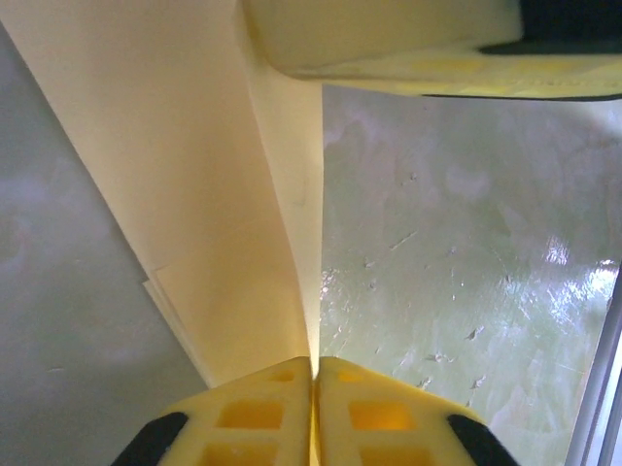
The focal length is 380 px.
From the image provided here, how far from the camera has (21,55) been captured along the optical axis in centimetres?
8.4

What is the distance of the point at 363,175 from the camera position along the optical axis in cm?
12.6

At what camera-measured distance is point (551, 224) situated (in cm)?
17.7

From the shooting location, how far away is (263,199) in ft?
0.343

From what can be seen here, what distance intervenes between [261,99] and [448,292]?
0.304ft

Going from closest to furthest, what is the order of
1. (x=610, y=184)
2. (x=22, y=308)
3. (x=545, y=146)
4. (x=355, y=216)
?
(x=22, y=308), (x=355, y=216), (x=545, y=146), (x=610, y=184)

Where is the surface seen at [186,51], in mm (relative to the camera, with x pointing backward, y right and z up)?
(-98, -32, 47)

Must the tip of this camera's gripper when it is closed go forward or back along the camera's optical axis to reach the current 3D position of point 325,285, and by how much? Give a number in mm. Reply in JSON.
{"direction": "forward", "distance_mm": 18}

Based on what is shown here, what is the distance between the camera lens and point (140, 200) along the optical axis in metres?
0.090

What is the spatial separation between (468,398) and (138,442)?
11.9 centimetres

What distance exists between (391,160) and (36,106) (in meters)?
0.102

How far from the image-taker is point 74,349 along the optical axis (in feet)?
0.269

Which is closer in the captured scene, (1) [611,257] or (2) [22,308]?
(2) [22,308]

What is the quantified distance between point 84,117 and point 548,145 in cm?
19.4

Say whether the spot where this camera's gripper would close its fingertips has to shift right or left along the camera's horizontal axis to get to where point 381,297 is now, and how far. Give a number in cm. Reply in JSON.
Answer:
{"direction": "right", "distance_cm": 2.2}

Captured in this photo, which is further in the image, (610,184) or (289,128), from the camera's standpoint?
(610,184)

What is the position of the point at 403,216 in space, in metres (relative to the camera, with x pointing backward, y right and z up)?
(-0.133, 0.032, 0.005)

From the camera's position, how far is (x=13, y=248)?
79 mm

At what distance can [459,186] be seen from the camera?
148mm

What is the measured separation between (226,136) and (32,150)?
0.044 metres

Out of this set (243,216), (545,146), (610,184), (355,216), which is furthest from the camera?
(610,184)

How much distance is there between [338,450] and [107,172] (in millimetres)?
77

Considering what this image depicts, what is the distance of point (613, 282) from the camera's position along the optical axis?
0.198 meters

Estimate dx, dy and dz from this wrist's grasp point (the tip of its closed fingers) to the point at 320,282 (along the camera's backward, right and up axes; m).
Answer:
(-0.018, 0.002, 0.015)

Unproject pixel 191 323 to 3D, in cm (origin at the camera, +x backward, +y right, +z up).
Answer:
(-9.3, -2.9, -2.2)

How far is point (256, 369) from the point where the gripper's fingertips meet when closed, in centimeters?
1.7
